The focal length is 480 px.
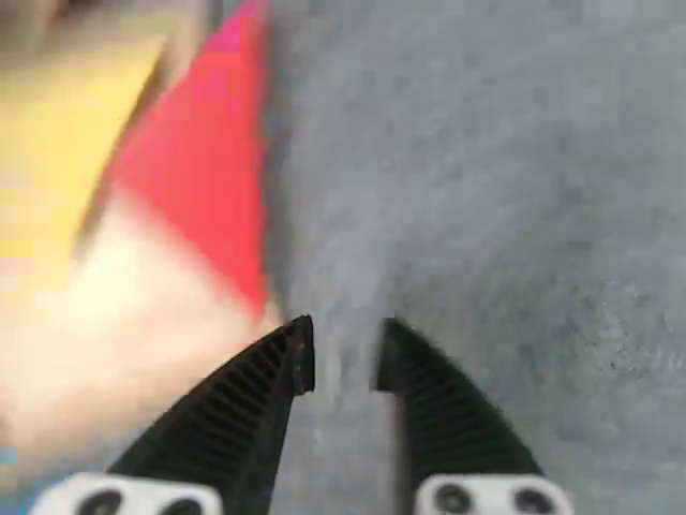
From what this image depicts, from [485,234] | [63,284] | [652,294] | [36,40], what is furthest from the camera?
[652,294]

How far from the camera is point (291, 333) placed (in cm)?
12.0

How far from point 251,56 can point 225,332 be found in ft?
0.327

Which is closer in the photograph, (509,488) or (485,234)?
(509,488)

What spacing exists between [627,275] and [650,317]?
0.026 m

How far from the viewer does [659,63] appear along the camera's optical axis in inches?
7.26

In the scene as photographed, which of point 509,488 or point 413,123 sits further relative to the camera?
point 413,123

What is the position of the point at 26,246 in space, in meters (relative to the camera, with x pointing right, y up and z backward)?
(-0.112, 0.004, -0.165)

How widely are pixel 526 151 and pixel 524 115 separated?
1.4 centimetres

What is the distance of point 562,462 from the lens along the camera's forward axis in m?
0.238

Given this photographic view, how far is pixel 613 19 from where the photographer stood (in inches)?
6.94

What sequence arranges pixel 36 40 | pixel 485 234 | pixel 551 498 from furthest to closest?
pixel 485 234 → pixel 36 40 → pixel 551 498

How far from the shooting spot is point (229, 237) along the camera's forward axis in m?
0.175

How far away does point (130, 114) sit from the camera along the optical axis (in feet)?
0.502

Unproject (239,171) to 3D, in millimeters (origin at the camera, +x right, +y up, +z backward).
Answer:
(-39, 30, -167)

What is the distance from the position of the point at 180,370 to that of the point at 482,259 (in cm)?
12.8

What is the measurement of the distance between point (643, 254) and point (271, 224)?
0.159 m

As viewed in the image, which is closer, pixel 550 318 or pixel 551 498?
pixel 551 498

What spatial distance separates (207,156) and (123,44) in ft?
0.131

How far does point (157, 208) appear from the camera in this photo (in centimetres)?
16.6

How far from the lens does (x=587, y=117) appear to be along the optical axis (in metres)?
0.186

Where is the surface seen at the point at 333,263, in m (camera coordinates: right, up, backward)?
(-0.008, -0.002, -0.187)

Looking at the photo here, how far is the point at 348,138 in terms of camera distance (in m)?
0.173
